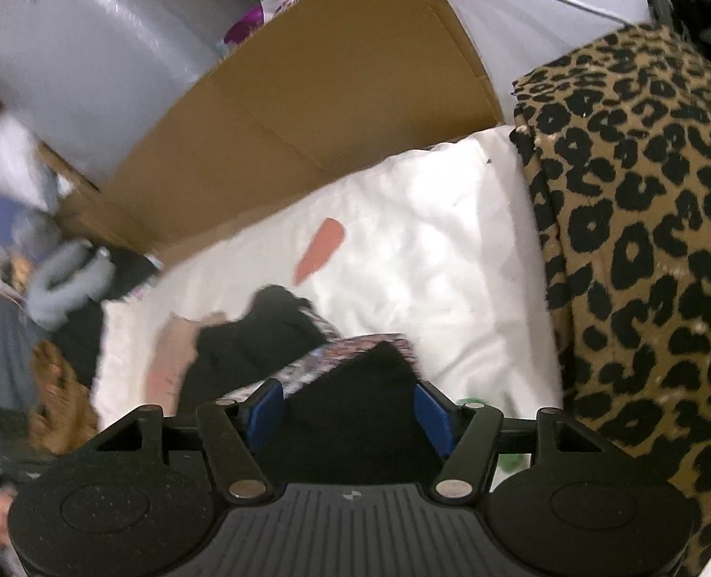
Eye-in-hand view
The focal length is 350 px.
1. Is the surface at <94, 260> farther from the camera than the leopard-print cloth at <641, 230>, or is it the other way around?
The surface at <94, 260>
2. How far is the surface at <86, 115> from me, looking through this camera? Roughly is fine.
Approx. 18in
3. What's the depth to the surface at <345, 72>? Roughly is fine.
Approx. 12in
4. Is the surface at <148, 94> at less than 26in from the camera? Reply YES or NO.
YES
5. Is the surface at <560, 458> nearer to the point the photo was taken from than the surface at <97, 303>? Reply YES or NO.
YES
